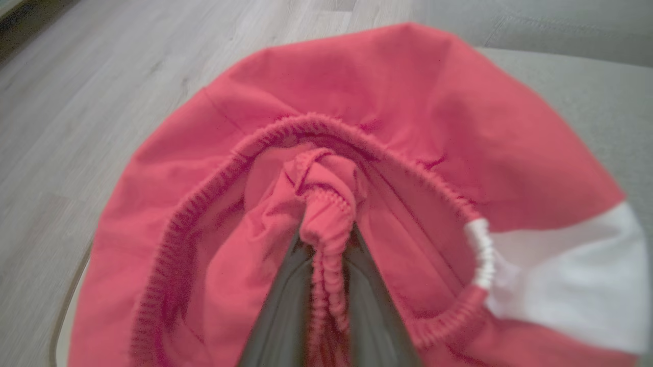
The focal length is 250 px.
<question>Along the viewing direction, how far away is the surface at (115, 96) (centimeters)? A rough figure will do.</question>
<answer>83 centimeters.</answer>
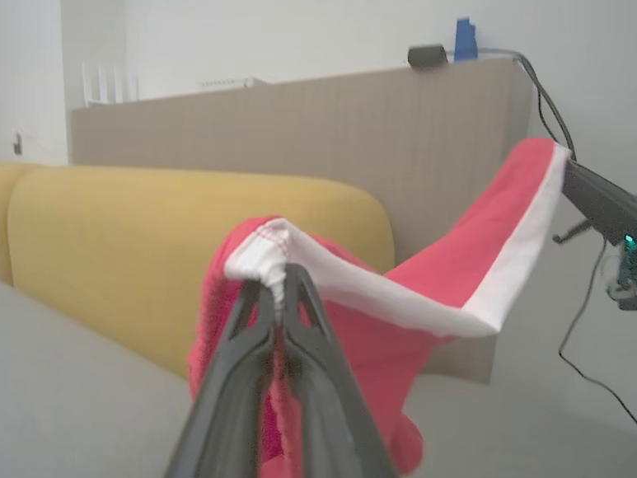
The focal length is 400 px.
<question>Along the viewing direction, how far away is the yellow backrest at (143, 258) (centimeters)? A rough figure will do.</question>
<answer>75 centimeters.</answer>
